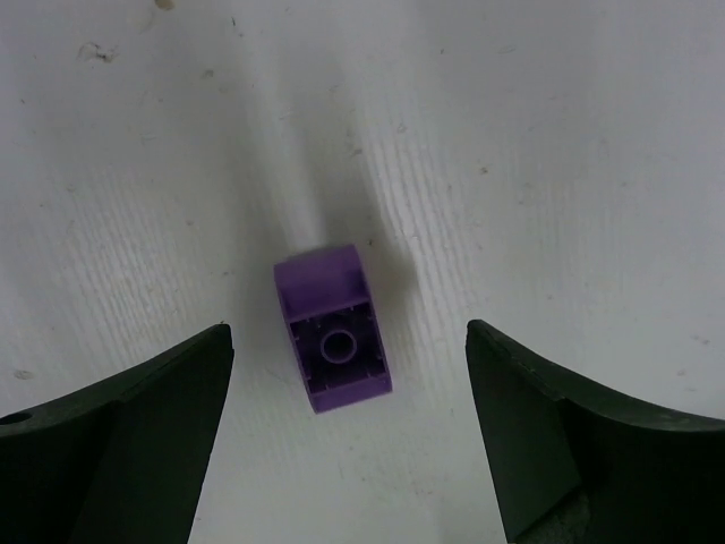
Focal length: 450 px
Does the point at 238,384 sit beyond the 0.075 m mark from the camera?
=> Yes
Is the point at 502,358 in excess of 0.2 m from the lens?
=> No
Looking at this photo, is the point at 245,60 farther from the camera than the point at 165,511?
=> Yes
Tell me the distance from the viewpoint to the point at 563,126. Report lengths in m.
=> Estimated at 0.176 m.
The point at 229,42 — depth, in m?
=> Its depth is about 0.150 m.
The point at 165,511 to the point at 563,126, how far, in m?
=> Around 0.183 m, point to point.
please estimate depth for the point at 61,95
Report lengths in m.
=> It's 0.147 m away.
